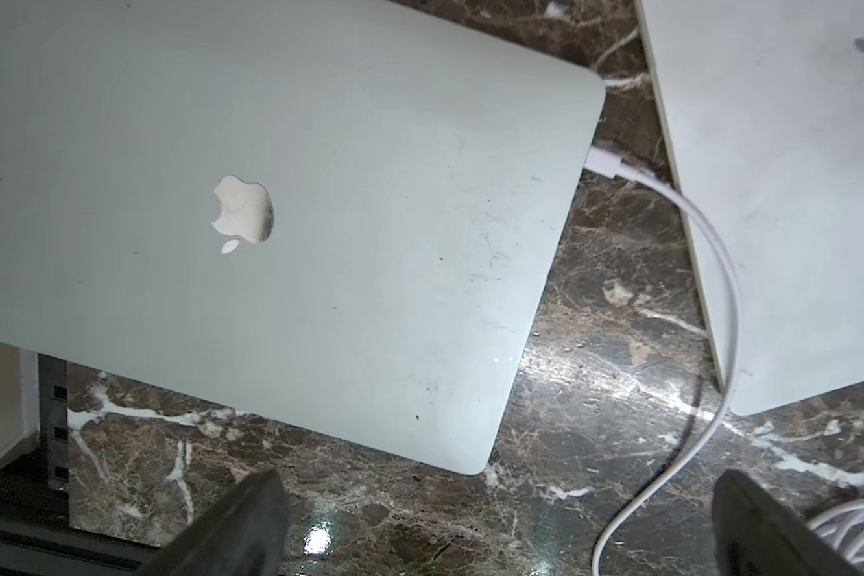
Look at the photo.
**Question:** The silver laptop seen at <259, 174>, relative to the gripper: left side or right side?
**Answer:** left

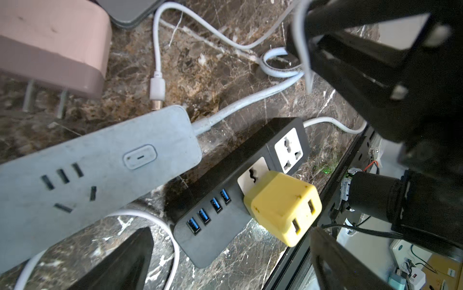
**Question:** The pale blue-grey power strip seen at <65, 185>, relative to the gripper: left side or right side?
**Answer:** left

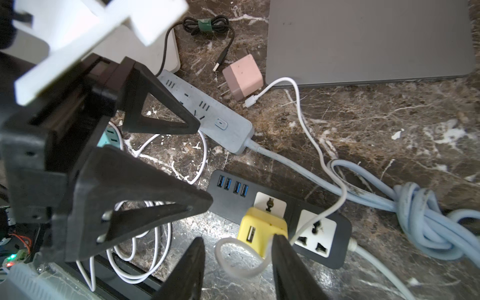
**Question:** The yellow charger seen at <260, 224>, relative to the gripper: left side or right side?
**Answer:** right

